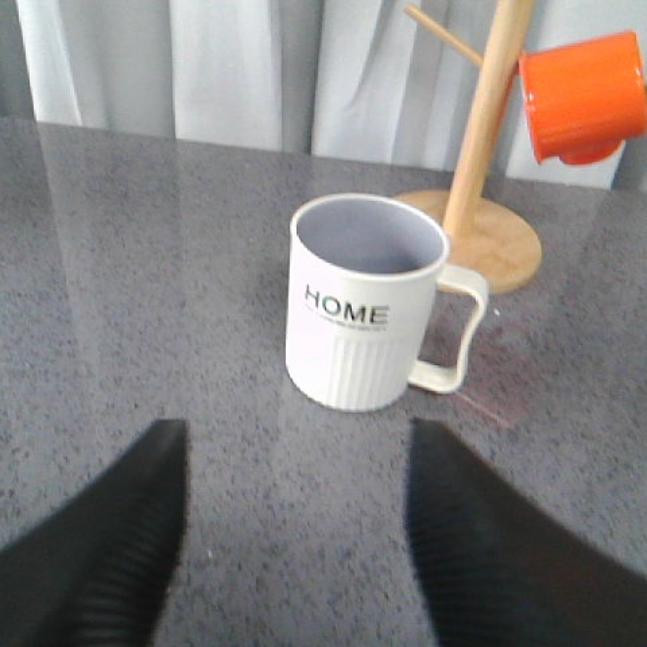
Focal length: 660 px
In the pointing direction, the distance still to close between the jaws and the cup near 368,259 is 28.5 centimetres.
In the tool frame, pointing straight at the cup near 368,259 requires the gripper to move down.
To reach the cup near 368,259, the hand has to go right.
